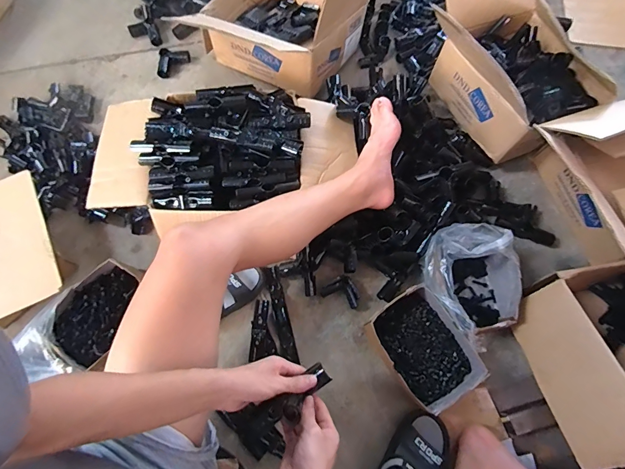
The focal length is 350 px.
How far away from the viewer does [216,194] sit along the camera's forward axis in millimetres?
725

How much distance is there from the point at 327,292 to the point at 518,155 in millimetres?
603

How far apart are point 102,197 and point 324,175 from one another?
467 millimetres

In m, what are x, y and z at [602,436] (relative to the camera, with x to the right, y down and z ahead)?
(0.495, 0.345, 0.599)

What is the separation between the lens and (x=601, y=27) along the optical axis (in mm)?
1110

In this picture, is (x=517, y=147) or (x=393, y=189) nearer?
(x=393, y=189)

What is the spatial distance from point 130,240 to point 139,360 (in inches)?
15.98

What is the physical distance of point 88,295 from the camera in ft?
2.374

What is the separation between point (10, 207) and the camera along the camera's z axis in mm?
755

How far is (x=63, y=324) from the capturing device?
697 millimetres

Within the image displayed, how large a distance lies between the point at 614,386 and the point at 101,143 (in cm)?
111.3

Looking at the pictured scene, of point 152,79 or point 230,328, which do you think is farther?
point 152,79

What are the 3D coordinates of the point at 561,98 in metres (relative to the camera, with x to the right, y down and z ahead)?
(0.584, -0.318, 0.823)

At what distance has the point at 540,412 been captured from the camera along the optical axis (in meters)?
0.683

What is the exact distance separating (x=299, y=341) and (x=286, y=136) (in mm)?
443

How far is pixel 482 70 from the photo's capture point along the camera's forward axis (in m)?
0.735

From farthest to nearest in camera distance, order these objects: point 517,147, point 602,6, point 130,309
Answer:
point 602,6 > point 517,147 > point 130,309

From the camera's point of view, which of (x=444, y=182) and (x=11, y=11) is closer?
(x=444, y=182)

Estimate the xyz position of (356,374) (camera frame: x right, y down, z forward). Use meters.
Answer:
(0.095, 0.300, 0.750)

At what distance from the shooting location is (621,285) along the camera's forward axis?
78.5 cm

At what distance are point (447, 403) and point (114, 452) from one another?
54.5 centimetres

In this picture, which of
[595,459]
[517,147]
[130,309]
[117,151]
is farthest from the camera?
[517,147]

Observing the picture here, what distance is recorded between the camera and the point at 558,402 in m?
0.668
